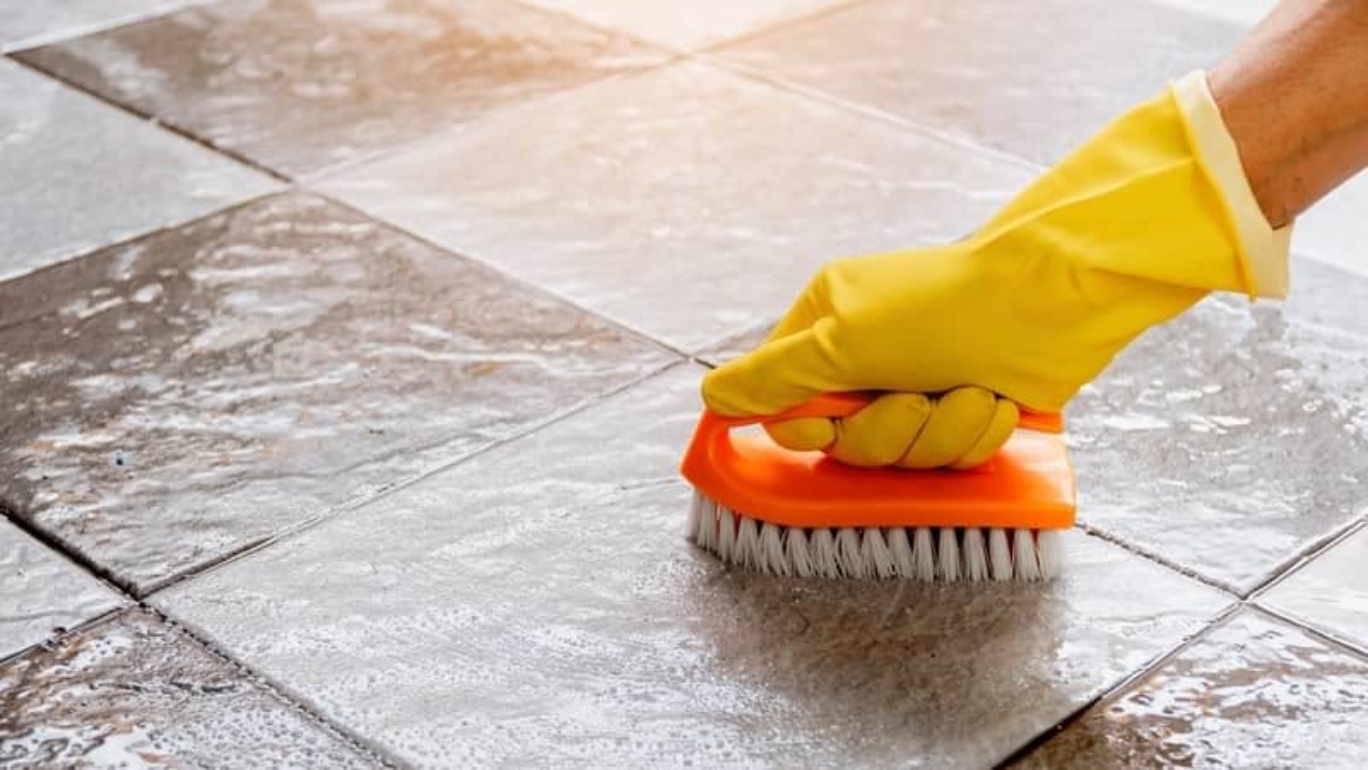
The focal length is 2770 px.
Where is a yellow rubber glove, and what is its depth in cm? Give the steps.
Pixel: (1016, 293)
Endpoints: (719, 411), (1242, 180)
Apparent size = √((1242 - 719)² + (411 - 180)²) = 572 px
Real size ≈ 22.4 cm
Distance from the camera = focal length × real size / apparent size = 2770 × 22.4 / 572 = 108.5 cm
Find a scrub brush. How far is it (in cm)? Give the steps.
Pixel: (879, 507)
Endpoints: (695, 493), (1071, 517)
Apparent size = √((1071 - 695)² + (517 - 493)²) = 377 px
Real size ≈ 15.1 cm
Distance from the camera = focal length × real size / apparent size = 2770 × 15.1 / 377 = 110.9 cm
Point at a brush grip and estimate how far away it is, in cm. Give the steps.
Pixel: (864, 401)
Endpoints: (713, 414), (1062, 418)
Apparent size = √((1062 - 713)² + (418 - 414)²) = 349 px
Real size ≈ 13.8 cm
Distance from the camera = focal length × real size / apparent size = 2770 × 13.8 / 349 = 109.5 cm
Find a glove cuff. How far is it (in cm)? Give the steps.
Pixel: (1233, 190)
Endpoints: (1185, 76), (1281, 298)
Apparent size = √((1281 - 1185)² + (298 - 76)²) = 242 px
Real size ≈ 9.3 cm
Distance from the camera = focal length × real size / apparent size = 2770 × 9.3 / 242 = 106.5 cm
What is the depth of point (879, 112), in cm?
154.5
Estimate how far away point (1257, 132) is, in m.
1.06
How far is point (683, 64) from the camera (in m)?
1.62
